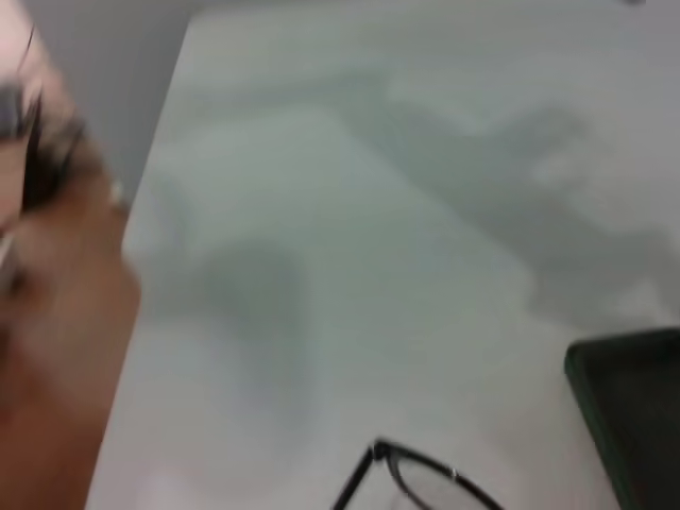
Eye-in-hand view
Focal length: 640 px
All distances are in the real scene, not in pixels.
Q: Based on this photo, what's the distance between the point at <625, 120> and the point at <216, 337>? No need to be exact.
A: around 318 millimeters
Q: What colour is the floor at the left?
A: Reddish brown
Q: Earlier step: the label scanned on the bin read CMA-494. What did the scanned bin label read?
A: The scanned bin label read CMA-494.
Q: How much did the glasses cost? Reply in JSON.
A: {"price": null, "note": "can't tell from the photo"}
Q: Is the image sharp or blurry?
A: Mostly blurry
